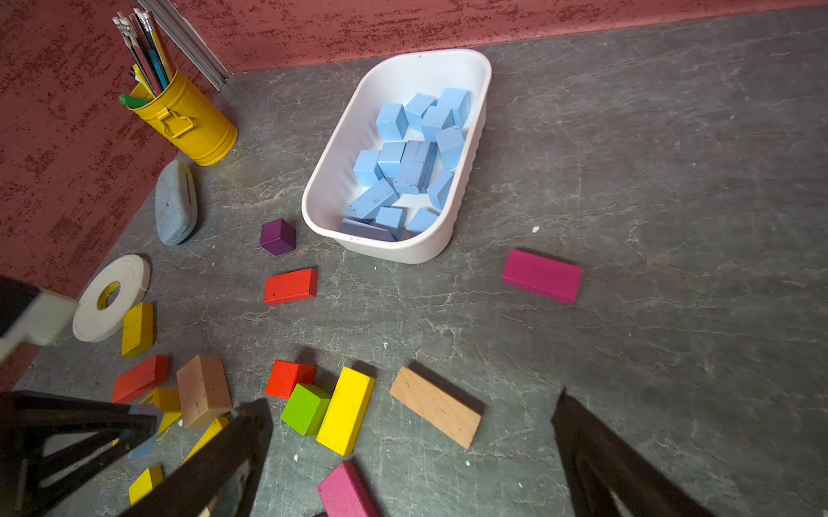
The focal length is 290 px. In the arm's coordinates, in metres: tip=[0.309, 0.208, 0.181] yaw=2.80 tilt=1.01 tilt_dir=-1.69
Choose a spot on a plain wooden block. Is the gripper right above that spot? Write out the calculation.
Plain wooden block: at (415, 392)
Going straight down, the gripper lands at: (474, 424)
Gap right in the picture ≈ -0.046 m
Gap up in the picture ≈ 0.023 m
Picture right, in the arm's axes = (cos(yaw), sin(yaw)) = (cos(2.80), sin(2.80)) = (-0.942, 0.335)
Picture up, in the arm's axes = (-sin(yaw), cos(yaw)) = (-0.335, -0.942)
Move = gap right × picture right + gap up × picture up = -0.046 × (-0.942, 0.335) + 0.023 × (-0.335, -0.942) = (0.036, -0.037) m
Goal = tip + move = (0.309, 0.208) + (0.036, -0.037) = (0.345, 0.171) m
Length of the move = √(0.036² + (-0.037)²) = 0.052 m
Lined up (within 0.02 m)? 0.052 ≥ 0.02, so no
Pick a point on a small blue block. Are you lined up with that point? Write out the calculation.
Small blue block: at (392, 123)
Going straight down, the gripper lands at: (474, 424)
Gap right in the picture ≈ -0.068 m
Gap up in the picture ≈ 0.314 m
Picture right, in the arm's axes = (cos(yaw), sin(yaw)) = (cos(2.80), sin(2.80)) = (-0.942, 0.335)
Picture up, in the arm's axes = (-sin(yaw), cos(yaw)) = (-0.335, -0.942)
Move = gap right × picture right + gap up × picture up = -0.068 × (-0.942, 0.335) + 0.314 × (-0.335, -0.942) = (-0.041, -0.319) m
Goal = tip + move = (0.309, 0.208) + (-0.041, -0.319) = (0.268, -0.111) m
Length of the move = √((-0.041)² + (-0.319)²) = 0.322 m
Lined up (within 0.02 m)? 0.322 ≥ 0.02, so no
